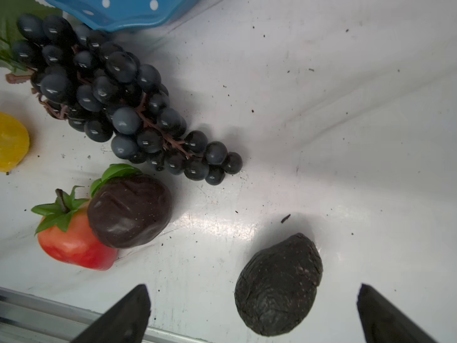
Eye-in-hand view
In your own frame, how far and which ways do you need to move to touch the fruit bowl near x=106, y=14?
A. 12.4 centimetres to the left, 12.5 centimetres down and 15.0 centimetres forward
B. 12.4 centimetres to the right, 12.5 centimetres up and 15.0 centimetres forward
C. 12.4 centimetres to the left, 12.5 centimetres up and 15.0 centimetres forward
D. 12.4 centimetres to the right, 12.5 centimetres down and 15.0 centimetres forward
Answer:
C
